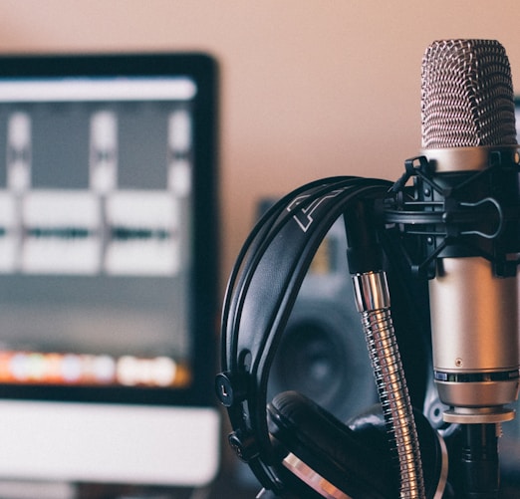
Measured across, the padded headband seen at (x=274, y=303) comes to 3.4 cm.
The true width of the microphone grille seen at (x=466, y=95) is 4.8 cm.
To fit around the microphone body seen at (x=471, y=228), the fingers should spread 4.7 cm.
